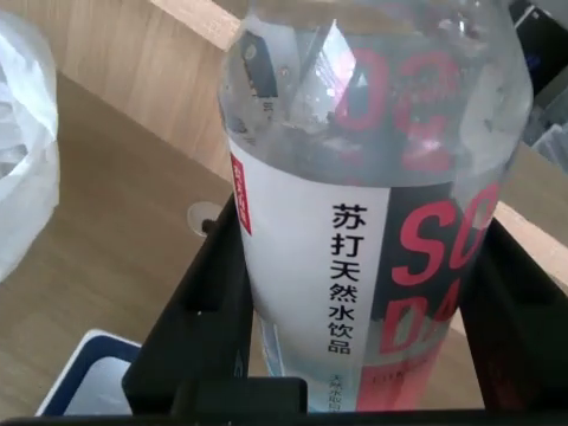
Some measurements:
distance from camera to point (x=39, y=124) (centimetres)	28.6
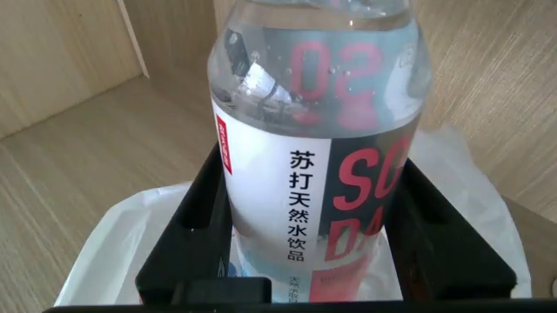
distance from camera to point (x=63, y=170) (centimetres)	30.5
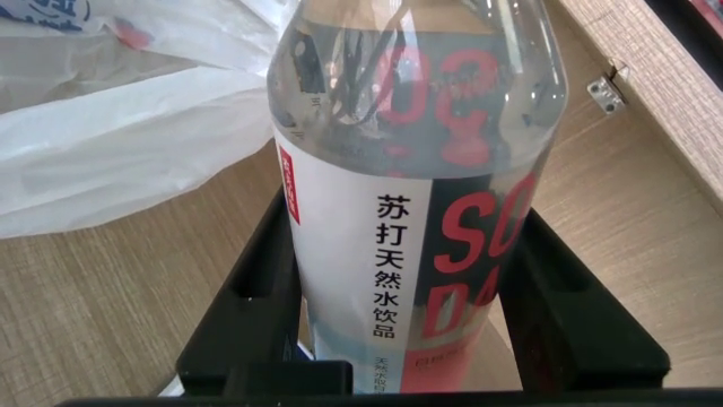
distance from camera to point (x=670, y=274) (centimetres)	29.0
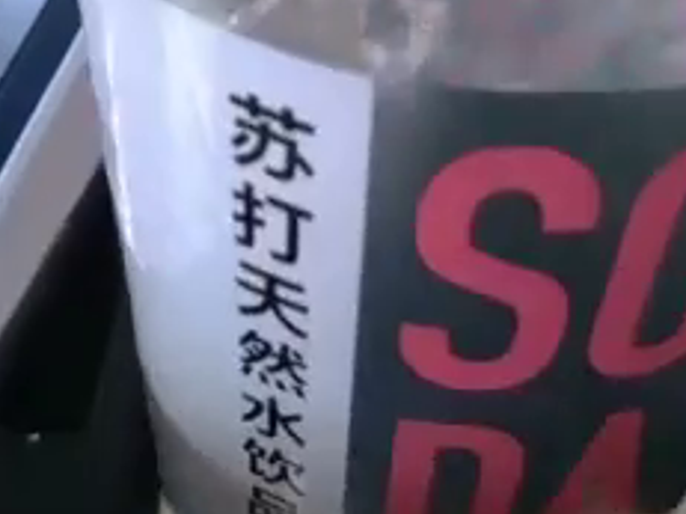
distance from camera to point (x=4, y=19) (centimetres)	17.3
